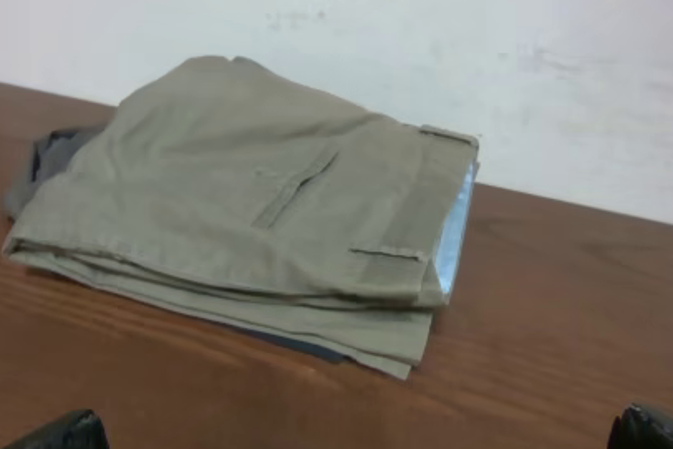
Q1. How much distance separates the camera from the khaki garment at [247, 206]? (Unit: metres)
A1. The depth is 0.369 metres.

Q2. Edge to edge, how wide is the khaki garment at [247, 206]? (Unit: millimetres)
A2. About 260 millimetres.

